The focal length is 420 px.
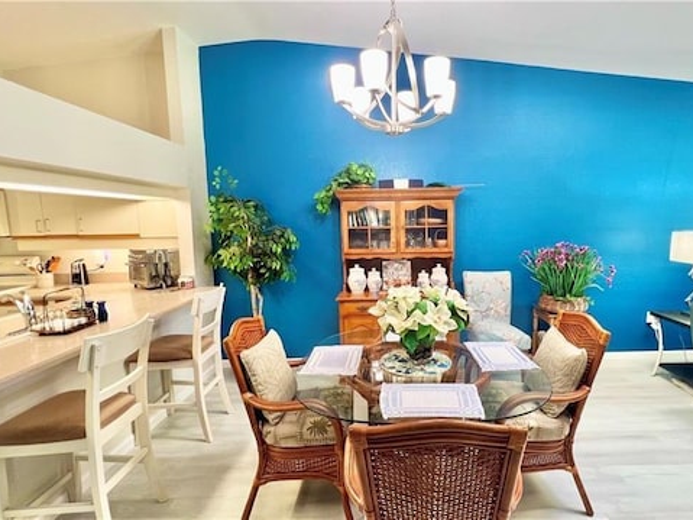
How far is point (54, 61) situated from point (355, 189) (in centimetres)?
289

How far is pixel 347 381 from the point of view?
1961mm

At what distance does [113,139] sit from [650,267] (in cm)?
469

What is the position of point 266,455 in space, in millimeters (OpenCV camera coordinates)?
(-361, 909, 1987)

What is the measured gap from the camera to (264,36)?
12.8 ft

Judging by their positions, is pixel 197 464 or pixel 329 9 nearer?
pixel 197 464

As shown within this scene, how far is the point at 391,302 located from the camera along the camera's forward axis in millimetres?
1930

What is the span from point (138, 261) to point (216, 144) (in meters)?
1.30

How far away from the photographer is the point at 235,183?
13.2ft

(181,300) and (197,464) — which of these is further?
(181,300)

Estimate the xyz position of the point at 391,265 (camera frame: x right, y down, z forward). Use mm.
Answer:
(447, 56, 4003)

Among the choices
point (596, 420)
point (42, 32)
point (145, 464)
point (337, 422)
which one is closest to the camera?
point (337, 422)

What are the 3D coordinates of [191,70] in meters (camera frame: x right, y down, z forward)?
(-1.37, -1.70, 3.89)

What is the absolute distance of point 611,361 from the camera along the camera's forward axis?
3866 mm

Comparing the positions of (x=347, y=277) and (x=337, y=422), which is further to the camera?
(x=347, y=277)

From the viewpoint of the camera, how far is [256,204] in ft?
12.8

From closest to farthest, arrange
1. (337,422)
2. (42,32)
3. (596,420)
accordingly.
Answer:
(337,422) → (596,420) → (42,32)

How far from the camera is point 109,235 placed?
3883 millimetres

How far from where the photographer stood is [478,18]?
3.01 m

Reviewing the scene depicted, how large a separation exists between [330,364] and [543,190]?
2.92 m

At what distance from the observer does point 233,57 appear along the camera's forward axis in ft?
13.2

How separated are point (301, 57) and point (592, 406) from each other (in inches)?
154

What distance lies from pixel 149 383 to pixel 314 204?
2022 mm
